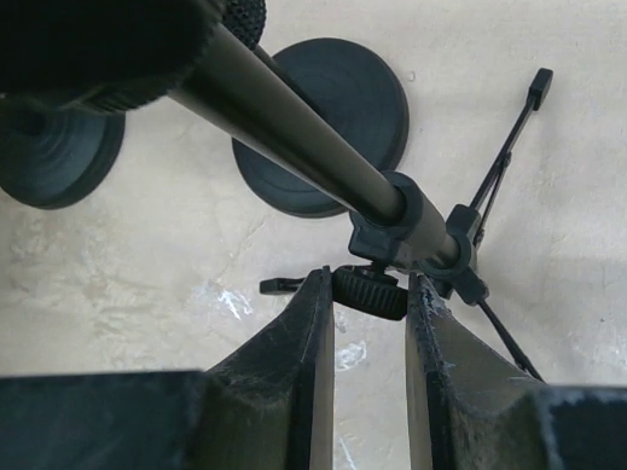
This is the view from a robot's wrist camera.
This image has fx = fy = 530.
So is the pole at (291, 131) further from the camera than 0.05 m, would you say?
yes

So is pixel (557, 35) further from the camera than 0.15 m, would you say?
yes

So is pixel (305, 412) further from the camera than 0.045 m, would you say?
yes

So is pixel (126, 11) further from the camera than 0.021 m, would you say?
yes

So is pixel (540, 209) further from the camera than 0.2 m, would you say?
yes

